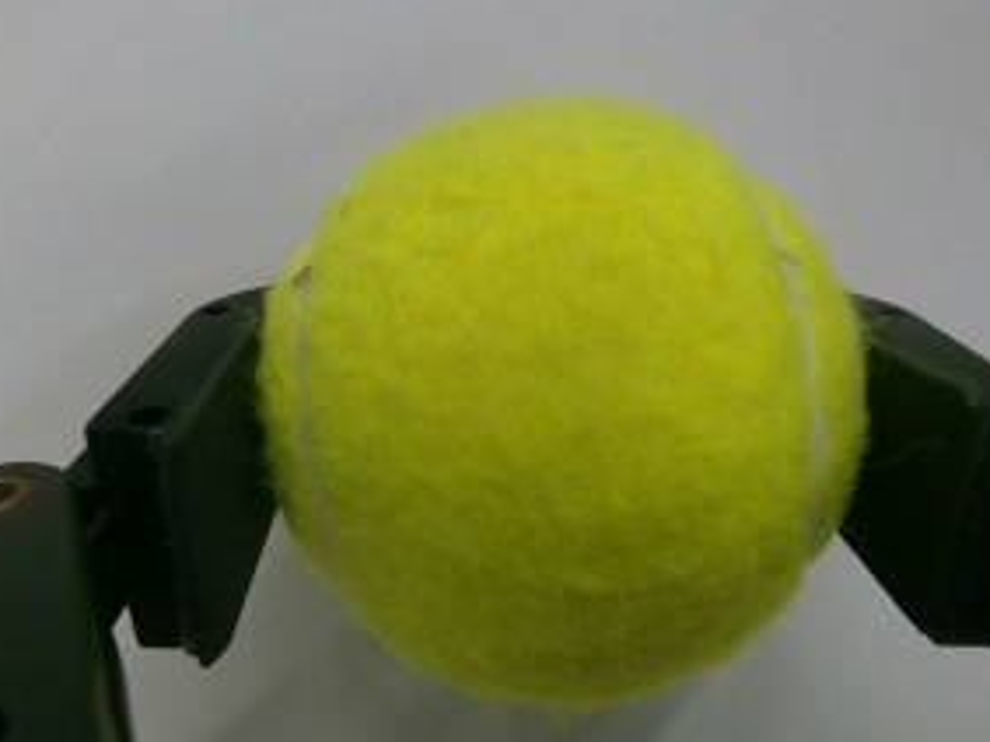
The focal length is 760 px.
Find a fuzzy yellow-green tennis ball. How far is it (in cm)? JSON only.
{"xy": [561, 372], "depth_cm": 7.1}
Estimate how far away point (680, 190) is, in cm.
7.6
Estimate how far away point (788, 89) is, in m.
0.17
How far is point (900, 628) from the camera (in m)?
0.12
